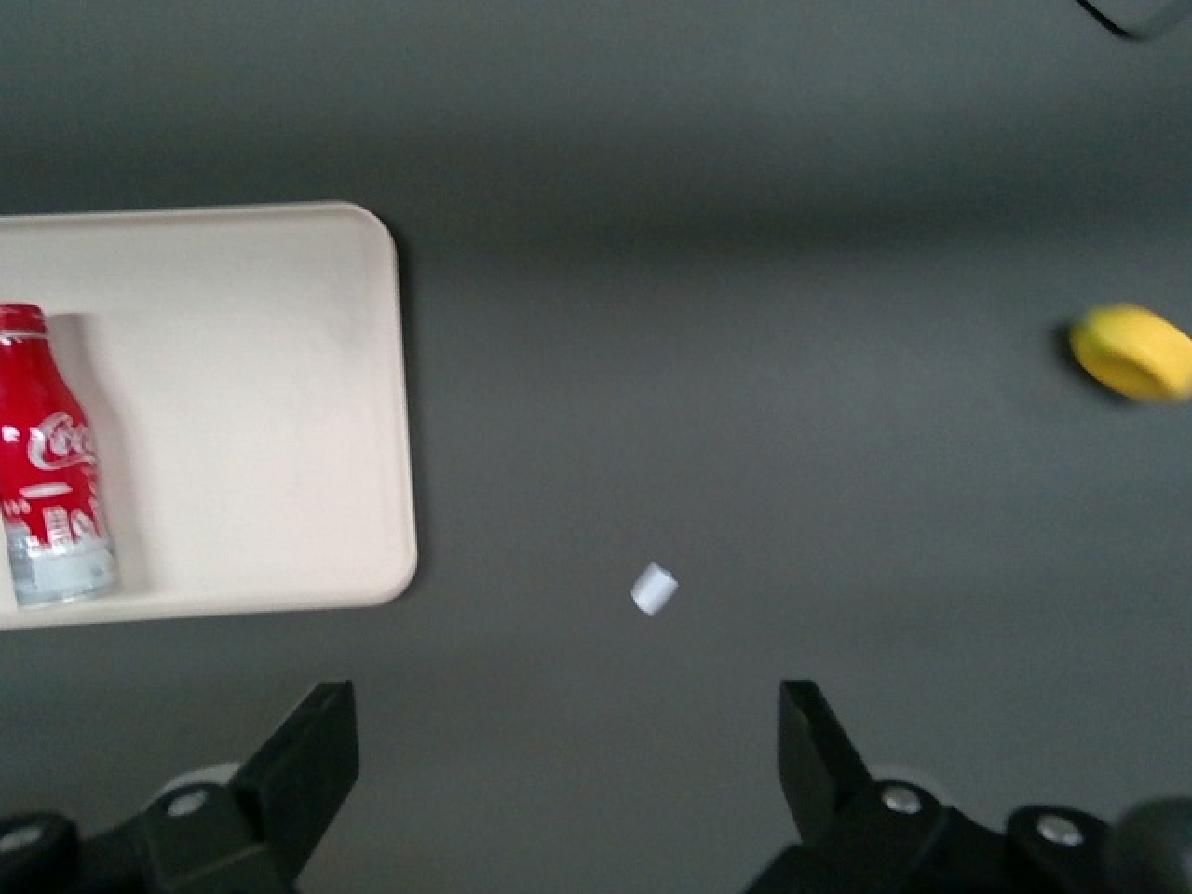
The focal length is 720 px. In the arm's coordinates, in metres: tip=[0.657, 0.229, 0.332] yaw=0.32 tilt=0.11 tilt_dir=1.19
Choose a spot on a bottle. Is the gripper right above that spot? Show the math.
Bottle: at (45, 481)
Going straight down, the gripper lands at: (558, 503)
Error right in the picture ≈ -0.319 m
Error up in the picture ≈ 0.027 m
Picture right, in the arm's axes = (cos(yaw), sin(yaw)) = (cos(0.32), sin(0.32)) = (0.949, 0.315)
Picture up, in the arm's axes = (-sin(yaw), cos(yaw)) = (-0.315, 0.949)
Move = error right · picture right + error up · picture up = -0.319 · (0.949, 0.315) + 0.027 · (-0.315, 0.949) = (-0.311, -0.075) m
Target = tip + move = (0.657, 0.229) + (-0.311, -0.075) = (0.346, 0.154) m
Length of the move = √((-0.311)² + (-0.075)²) = 0.320 m
Lined up (within 0.02 m)? 0.320 ≥ 0.02, so no
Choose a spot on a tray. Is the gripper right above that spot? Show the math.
Tray: at (280, 392)
Going straight down, the gripper lands at: (558, 503)
Error right in the picture ≈ -0.188 m
Error up in the picture ≈ 0.081 m
Picture right, in the arm's axes = (cos(yaw), sin(yaw)) = (cos(0.32), sin(0.32)) = (0.949, 0.315)
Picture up, in the arm's axes = (-sin(yaw), cos(yaw)) = (-0.315, 0.949)
Move = error right · picture right + error up · picture up = -0.188 · (0.949, 0.315) + 0.081 · (-0.315, 0.949) = (-0.204, 0.018) m
Target = tip + move = (0.657, 0.229) + (-0.204, 0.018) = (0.453, 0.247) m
Length of the move = √((-0.204)² + 0.018²) = 0.205 m
Lined up (within 0.02 m)? 0.205 ≥ 0.02, so no
